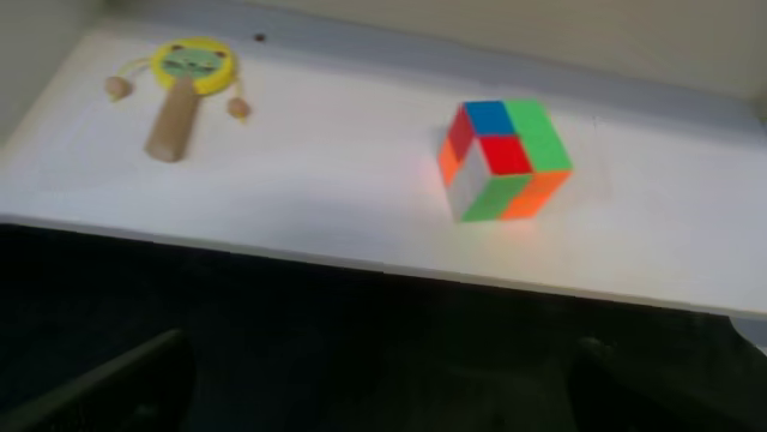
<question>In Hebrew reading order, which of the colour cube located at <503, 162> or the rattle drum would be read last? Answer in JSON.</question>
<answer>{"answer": "the rattle drum"}</answer>
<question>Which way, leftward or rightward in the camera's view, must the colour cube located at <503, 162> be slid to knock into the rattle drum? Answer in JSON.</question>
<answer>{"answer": "leftward"}</answer>
